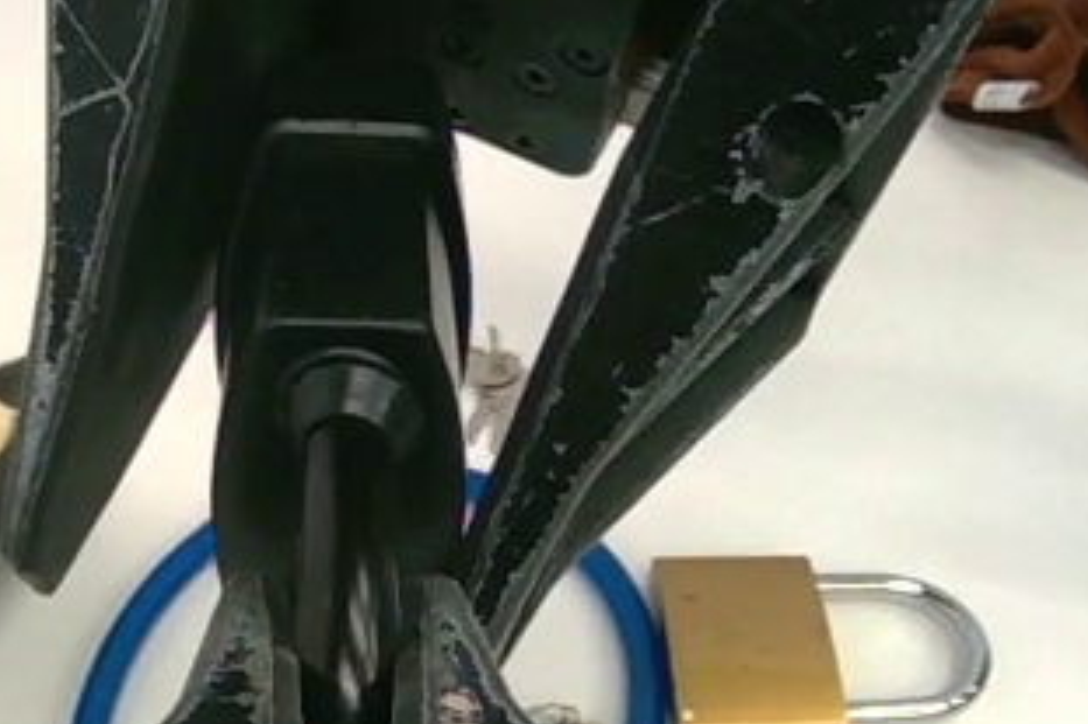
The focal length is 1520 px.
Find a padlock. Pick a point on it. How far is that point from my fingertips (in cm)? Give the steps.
Where the fingertips would meet: pixel (360, 609), depth ≈ 14.9 cm
Padlock: pixel (753, 659), depth ≈ 45.7 cm
Ahead = object depth − fingertip depth = 45.7 − 14.9 = 30.8 cm
Right of the fingertips ≈ 11.5 cm
Down from the fingertips ≈ 5.4 cm
Straight-line distance = √(ahead² + right² + down²) = √(30.8² + 11.5² + 5.4²) = 33.3 cm
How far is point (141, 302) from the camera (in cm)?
16.2
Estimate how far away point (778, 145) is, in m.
0.130
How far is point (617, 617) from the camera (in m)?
0.481
